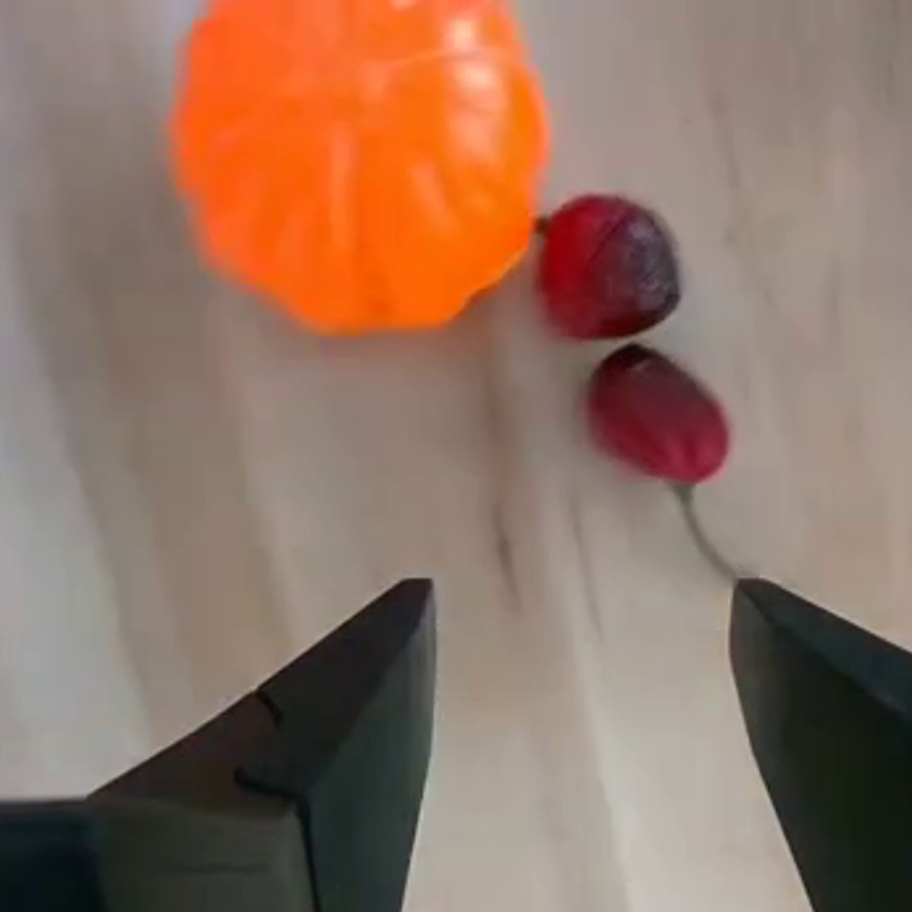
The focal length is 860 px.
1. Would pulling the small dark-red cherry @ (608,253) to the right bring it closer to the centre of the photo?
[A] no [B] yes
[A] no
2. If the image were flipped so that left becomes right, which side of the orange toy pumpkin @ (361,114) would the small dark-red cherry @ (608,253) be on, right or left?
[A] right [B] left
[B] left
